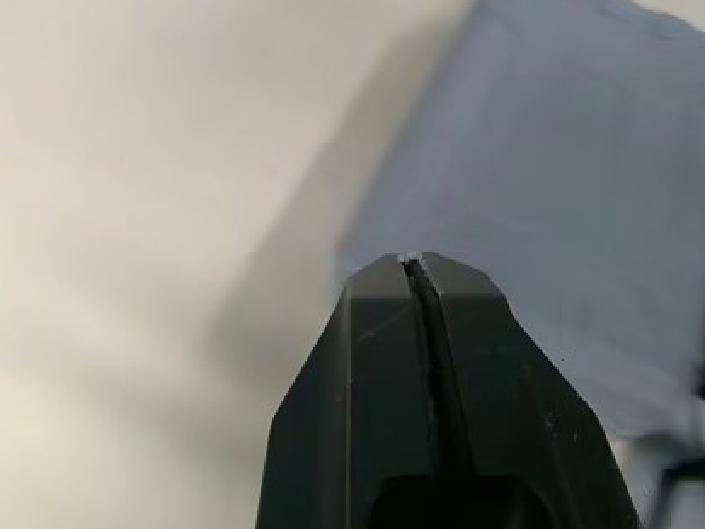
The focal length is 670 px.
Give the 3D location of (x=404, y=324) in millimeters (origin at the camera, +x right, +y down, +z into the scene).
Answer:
(6, 6, 72)

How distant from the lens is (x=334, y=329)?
0.076 metres

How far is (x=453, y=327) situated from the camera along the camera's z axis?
0.070 m

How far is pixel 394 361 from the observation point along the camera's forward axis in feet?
0.221

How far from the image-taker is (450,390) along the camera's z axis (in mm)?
64

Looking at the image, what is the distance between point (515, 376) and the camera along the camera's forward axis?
0.215 ft

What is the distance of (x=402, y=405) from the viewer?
63 millimetres

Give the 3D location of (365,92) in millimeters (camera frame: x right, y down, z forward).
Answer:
(6, -72, 275)

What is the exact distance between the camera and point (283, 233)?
23.7cm

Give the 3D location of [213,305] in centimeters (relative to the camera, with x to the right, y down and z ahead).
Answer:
(-4.6, 1.3, 22.6)

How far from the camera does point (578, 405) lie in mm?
64

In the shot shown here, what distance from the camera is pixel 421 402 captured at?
63 millimetres
